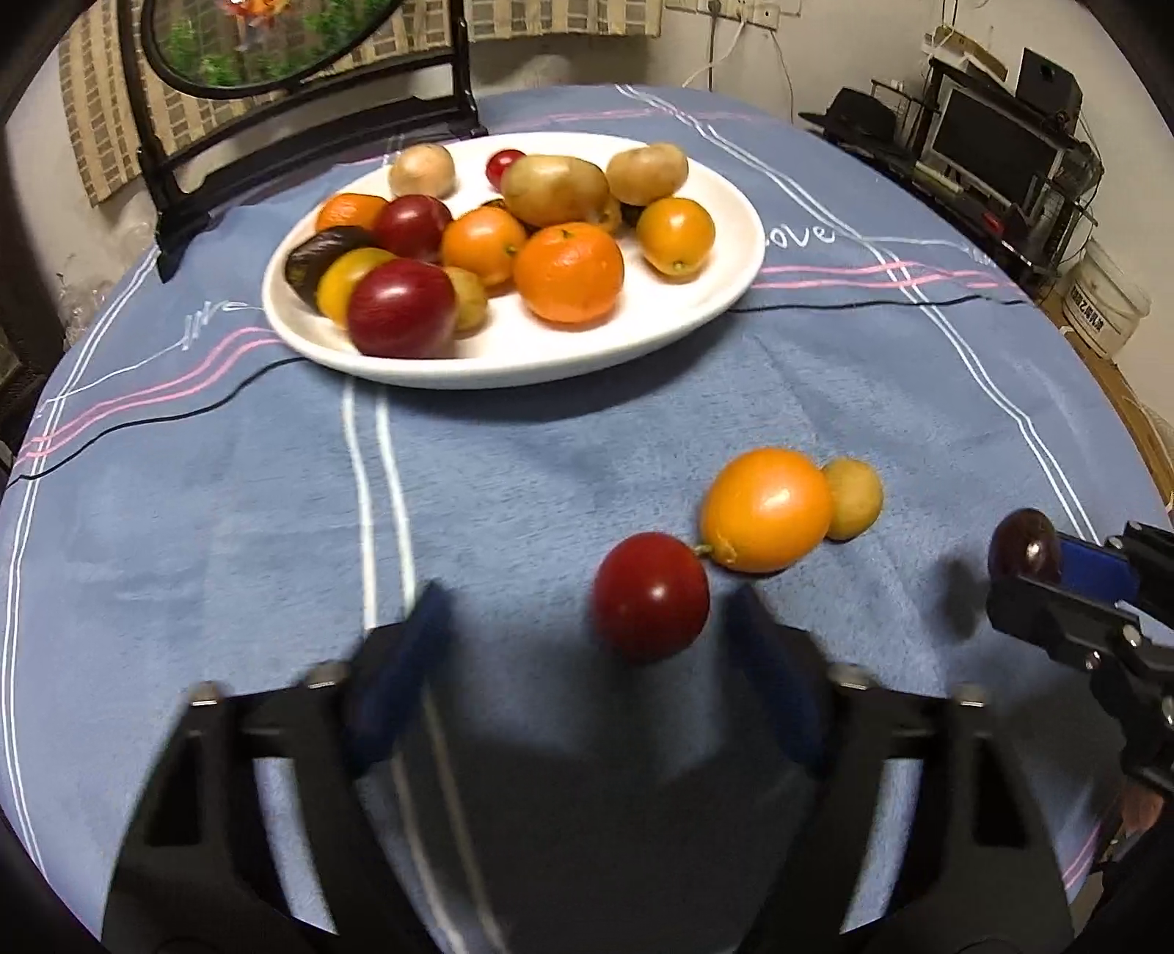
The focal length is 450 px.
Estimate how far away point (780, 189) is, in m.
0.278
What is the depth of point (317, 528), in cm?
13.1
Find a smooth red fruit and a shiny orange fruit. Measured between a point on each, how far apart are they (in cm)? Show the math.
Smooth red fruit: at (650, 596), depth ≈ 9.9 cm
Shiny orange fruit: at (765, 508), depth ≈ 11.0 cm
Difference in the image plane ≈ 3.7 cm
Depth difference = 11.0 − 9.9 = 1.1 cm
Total distance = √(difference in the image plane² + depth difference²) = √(3.7² + 1.1²) = 3.9 cm
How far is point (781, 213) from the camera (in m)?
0.254
